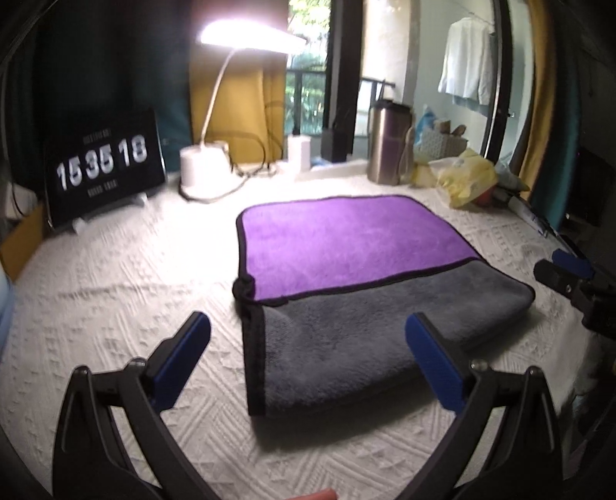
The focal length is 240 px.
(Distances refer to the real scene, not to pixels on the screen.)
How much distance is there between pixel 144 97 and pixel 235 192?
276 mm

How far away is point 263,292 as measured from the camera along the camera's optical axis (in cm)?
19.7

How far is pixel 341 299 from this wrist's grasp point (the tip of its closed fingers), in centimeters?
6.4

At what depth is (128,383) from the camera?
0.052 metres

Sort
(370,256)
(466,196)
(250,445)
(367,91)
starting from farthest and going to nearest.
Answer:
(367,91), (466,196), (370,256), (250,445)

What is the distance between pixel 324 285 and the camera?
0.208 m

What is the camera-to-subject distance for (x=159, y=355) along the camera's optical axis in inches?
2.76

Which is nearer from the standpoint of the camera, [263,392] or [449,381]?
[449,381]

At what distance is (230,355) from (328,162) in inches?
15.59

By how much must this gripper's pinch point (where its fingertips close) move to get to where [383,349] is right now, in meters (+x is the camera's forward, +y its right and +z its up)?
(0.011, 0.051, -0.032)

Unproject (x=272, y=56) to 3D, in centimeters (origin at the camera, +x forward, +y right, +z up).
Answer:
(30.9, -6.0, 34.1)

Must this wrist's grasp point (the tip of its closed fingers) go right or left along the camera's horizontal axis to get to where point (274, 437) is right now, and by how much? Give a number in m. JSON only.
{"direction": "left", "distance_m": 0.019}

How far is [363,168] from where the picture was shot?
0.462 meters

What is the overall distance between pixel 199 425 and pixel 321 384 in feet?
0.276

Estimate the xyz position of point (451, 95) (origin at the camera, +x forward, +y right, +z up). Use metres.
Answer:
(1.390, 1.213, 1.305)

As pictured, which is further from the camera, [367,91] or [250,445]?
[367,91]

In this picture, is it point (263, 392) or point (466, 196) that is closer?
point (263, 392)

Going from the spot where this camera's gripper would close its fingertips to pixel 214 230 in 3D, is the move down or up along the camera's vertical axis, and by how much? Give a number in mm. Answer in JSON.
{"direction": "up", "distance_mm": 58}

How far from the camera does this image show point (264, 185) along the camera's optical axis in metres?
0.389

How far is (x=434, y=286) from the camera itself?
8.01 inches

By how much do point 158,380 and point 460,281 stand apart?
10.17 inches

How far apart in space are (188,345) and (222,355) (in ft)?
0.255

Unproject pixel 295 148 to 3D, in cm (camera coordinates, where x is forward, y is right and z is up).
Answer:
(38.1, -1.9, 17.6)

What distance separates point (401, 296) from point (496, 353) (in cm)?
11.3

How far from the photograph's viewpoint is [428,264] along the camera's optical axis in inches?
9.33

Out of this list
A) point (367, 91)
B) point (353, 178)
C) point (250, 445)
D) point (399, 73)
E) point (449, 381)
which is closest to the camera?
point (449, 381)

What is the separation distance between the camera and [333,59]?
0.457 metres
